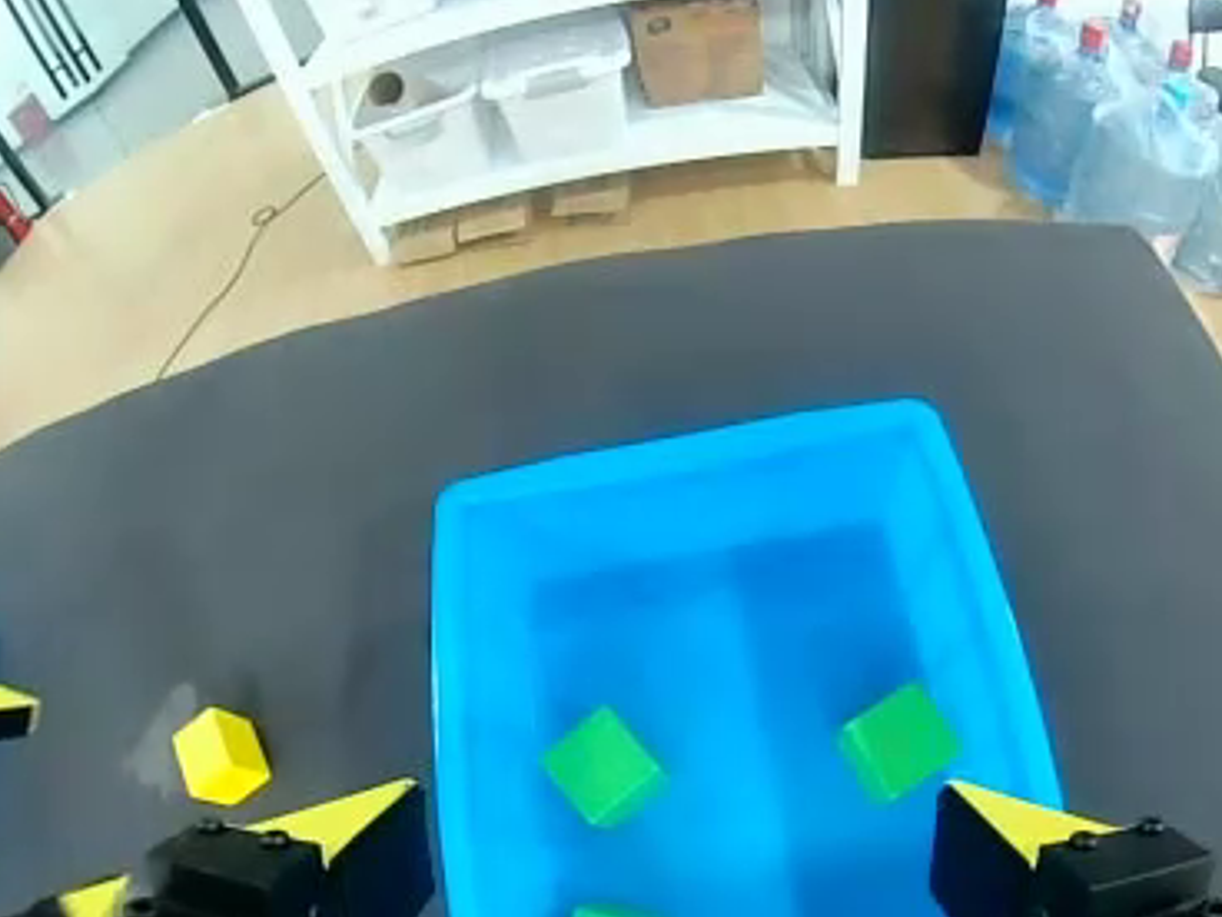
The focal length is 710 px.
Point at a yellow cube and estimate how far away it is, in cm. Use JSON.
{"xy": [224, 762], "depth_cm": 23.2}
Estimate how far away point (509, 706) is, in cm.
23.7
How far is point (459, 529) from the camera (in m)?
0.217
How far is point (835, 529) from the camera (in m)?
0.270
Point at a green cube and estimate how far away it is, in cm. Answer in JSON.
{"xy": [599, 762], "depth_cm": 21.8}
